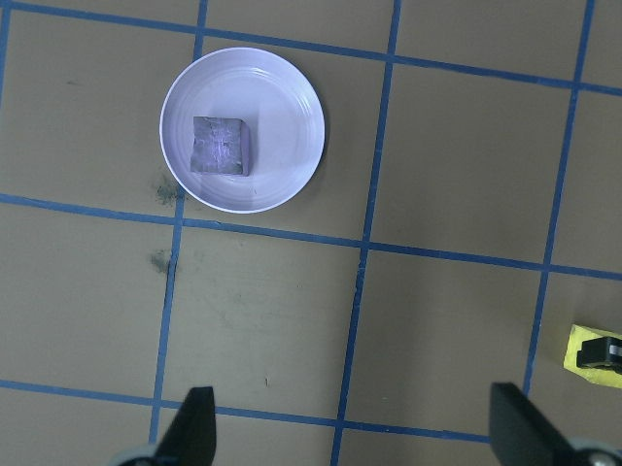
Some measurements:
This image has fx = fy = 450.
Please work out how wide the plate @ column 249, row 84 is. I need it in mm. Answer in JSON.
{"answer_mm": 198}

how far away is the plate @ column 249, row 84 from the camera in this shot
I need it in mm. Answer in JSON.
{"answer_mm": 562}

